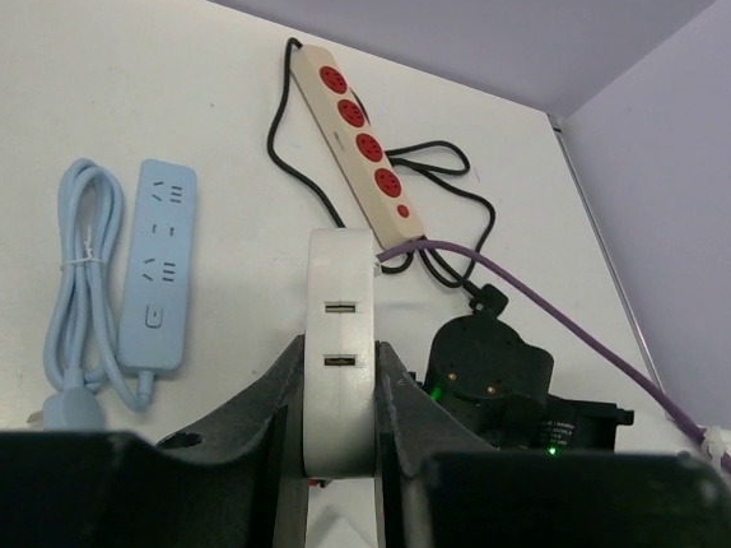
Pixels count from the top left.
Q1. Is the white socket block at <392, 218> narrow enough to fit between gripper fingers that open to 7 centimeters? Yes or no?
A1. yes

Q2. With respect to the white adapter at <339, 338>, where is the white socket block at <392, 218> in depth from the camera: farther or closer?
A2. farther

Q3. Assuming the white socket block at <392, 218> stays put, should the white adapter be carried down or up in the picture to reach it?
A3. up

